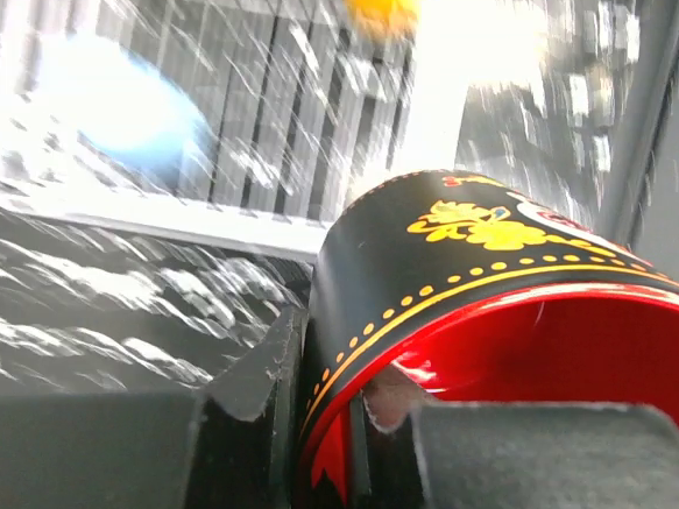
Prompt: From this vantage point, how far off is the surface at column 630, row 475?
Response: It's 1.2 inches away.

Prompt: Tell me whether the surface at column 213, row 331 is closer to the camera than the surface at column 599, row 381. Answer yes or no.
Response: no

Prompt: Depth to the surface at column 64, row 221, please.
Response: I'd estimate 15.8 inches.

